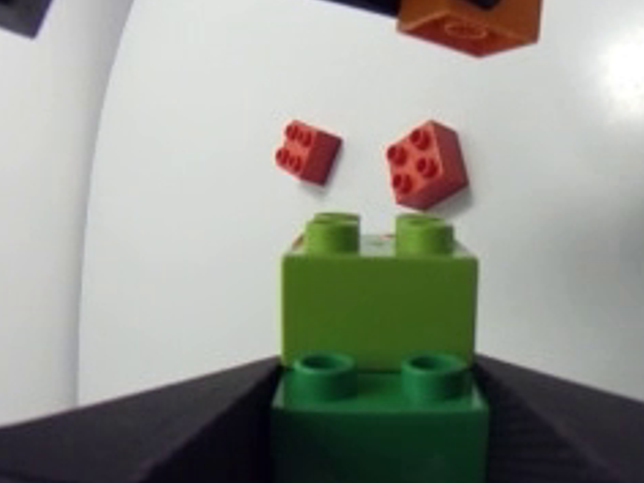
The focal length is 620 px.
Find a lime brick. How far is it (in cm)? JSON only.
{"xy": [380, 290], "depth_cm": 9.5}
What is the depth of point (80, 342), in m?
0.669
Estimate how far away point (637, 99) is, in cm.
23.3
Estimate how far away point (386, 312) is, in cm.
9.5
